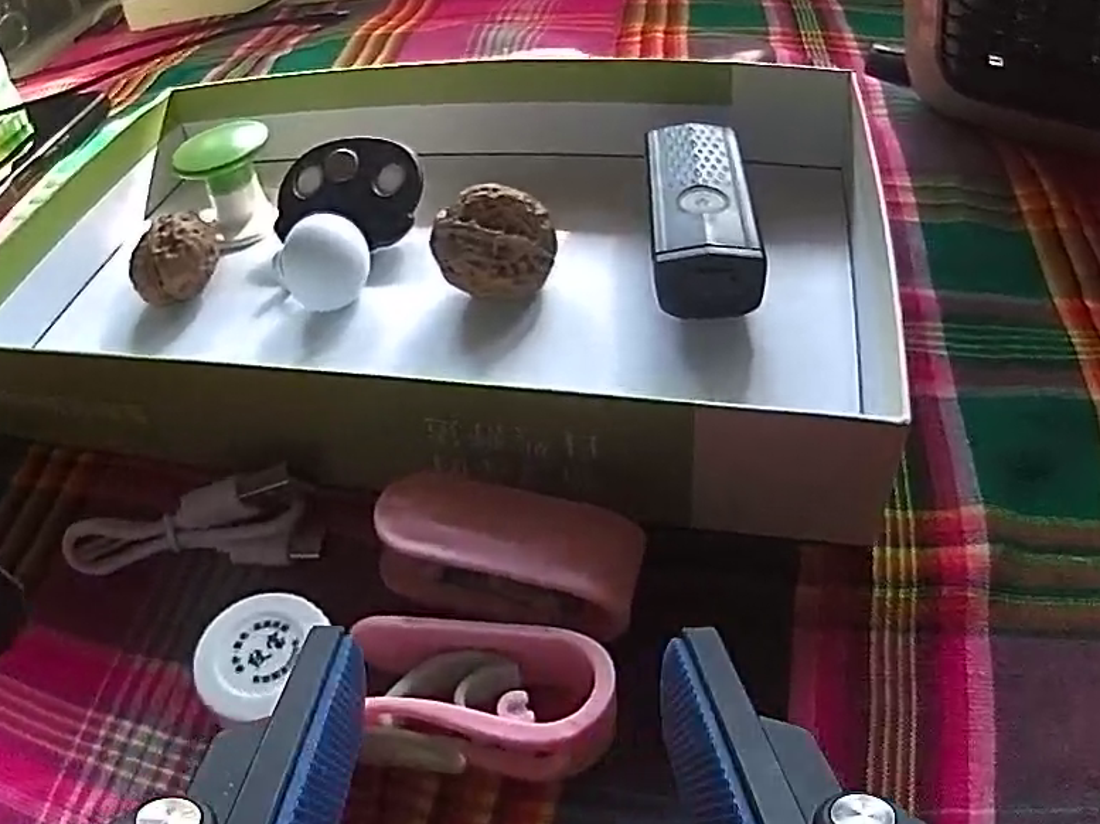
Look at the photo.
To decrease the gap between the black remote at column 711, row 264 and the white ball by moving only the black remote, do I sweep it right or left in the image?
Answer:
left
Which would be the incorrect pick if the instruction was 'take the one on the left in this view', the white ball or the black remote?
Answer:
the black remote
